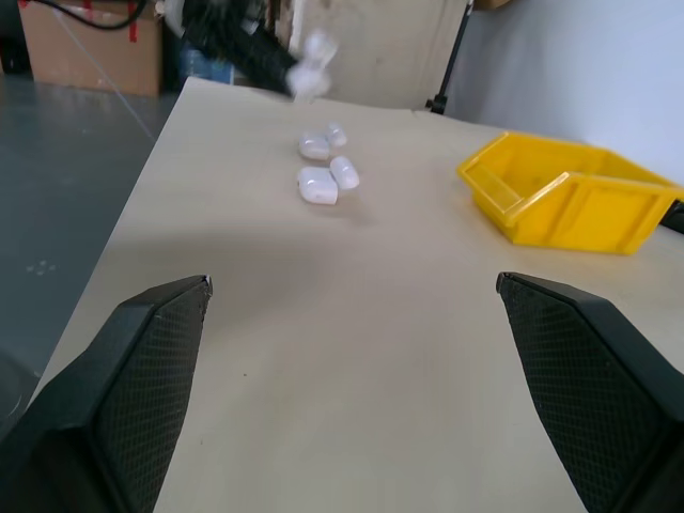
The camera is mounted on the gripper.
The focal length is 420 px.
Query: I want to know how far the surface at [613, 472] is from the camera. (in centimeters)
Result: Looks like 6.3 centimeters.
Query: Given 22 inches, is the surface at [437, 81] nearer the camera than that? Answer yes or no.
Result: no
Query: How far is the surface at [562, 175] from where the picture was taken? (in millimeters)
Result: Estimated at 370 millimeters.
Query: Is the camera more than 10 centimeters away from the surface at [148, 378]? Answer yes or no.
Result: no
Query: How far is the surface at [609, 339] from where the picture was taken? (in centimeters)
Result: About 6.7 centimeters from the camera.
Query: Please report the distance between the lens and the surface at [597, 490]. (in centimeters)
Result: Roughly 6.7 centimeters from the viewpoint.
